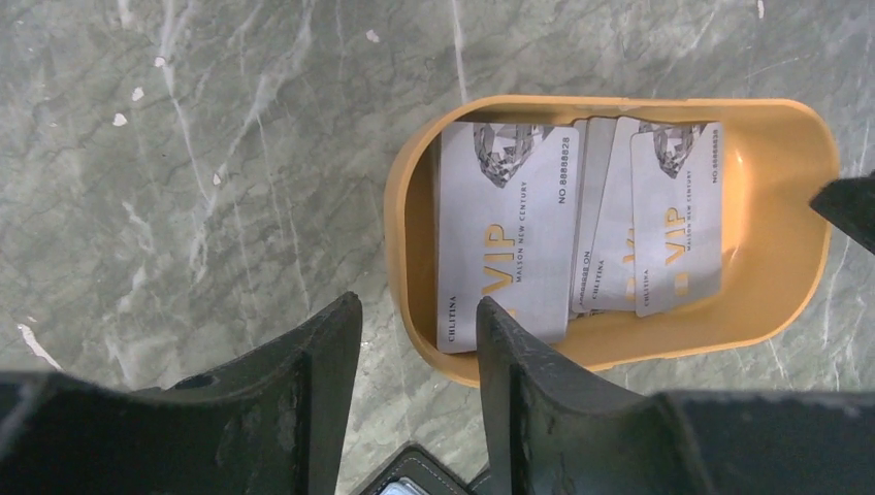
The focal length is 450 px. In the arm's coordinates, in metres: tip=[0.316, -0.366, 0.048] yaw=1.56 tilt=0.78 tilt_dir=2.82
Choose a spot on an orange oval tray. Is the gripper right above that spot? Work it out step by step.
Orange oval tray: at (397, 248)
Spot straight below the gripper: (404, 288)
Error right in the image: about -0.007 m
Error up in the image: about 0.019 m
Image right, in the arm's axes = (cos(yaw), sin(yaw)) = (cos(1.56), sin(1.56)) = (0.011, 1.000)
Image up, in the arm's axes = (-sin(yaw), cos(yaw)) = (-1.000, 0.011)
Move = error right * image right + error up * image up = -0.007 * (0.011, 1.000) + 0.019 * (-1.000, 0.011) = (-0.019, -0.007) m
New position = tip + move = (0.316, -0.366) + (-0.019, -0.007) = (0.297, -0.373) m
Length of the move = sqrt((-0.019)^2 + (-0.007)^2) = 0.02025 m
Lined up (within 0.02 m)? 0.02025 >= 0.02, so no
